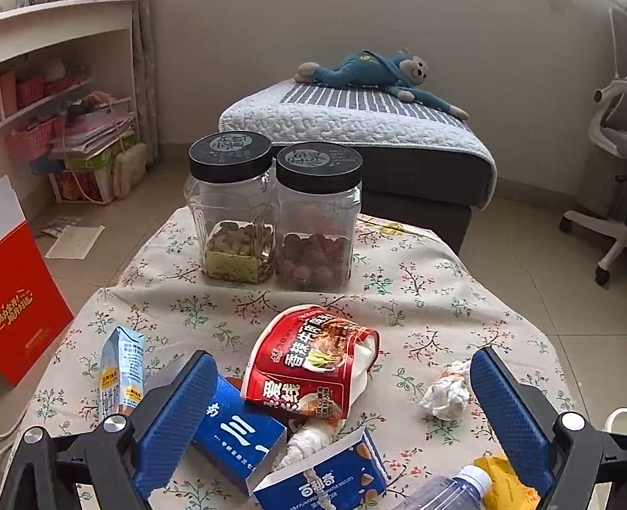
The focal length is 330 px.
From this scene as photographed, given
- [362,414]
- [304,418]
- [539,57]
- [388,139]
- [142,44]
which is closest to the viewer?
[304,418]

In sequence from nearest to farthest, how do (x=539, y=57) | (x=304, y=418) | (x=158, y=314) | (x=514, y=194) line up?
1. (x=304, y=418)
2. (x=158, y=314)
3. (x=539, y=57)
4. (x=514, y=194)

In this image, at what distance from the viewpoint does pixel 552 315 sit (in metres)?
0.715

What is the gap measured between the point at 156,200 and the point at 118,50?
0.615 metres

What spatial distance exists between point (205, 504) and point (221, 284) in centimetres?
25.9

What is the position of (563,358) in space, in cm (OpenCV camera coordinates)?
(59.4, 24.9, 60.3)

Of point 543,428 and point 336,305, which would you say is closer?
point 543,428

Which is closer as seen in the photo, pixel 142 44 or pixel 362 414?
pixel 362 414

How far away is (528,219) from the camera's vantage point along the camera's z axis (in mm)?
1100

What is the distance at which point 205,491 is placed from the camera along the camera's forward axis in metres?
0.213

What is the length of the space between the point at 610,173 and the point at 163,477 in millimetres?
1557

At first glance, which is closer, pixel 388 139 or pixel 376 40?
pixel 388 139

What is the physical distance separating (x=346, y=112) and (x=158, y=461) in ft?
2.095

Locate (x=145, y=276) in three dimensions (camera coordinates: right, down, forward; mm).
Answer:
(-225, 27, 403)

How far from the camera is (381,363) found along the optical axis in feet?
1.064

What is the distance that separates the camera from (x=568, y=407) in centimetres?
26.0

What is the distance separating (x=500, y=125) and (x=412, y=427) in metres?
1.198

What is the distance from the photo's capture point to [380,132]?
1.885 ft

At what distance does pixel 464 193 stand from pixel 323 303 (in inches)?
16.18

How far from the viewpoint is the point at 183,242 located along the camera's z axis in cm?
45.9

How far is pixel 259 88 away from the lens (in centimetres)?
110.5

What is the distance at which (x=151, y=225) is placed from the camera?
3.139 feet

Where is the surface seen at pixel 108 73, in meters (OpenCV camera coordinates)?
(-0.811, -0.698, 0.960)
